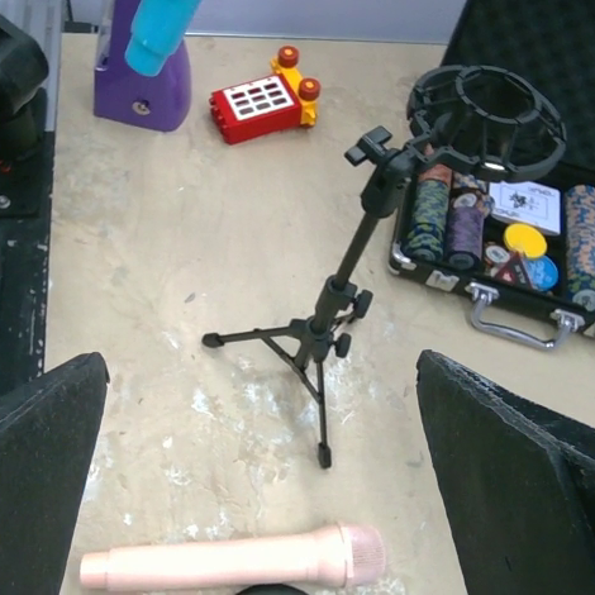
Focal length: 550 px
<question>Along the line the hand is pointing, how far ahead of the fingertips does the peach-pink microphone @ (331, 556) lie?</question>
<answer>6.2 centimeters</answer>
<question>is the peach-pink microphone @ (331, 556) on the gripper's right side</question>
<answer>Yes</answer>
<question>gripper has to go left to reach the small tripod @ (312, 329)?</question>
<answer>No</answer>
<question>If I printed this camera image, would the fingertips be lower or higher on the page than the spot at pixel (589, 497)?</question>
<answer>Higher</answer>
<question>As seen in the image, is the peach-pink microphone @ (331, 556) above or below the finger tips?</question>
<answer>Below</answer>
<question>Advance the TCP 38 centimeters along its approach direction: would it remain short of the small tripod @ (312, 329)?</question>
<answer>No</answer>
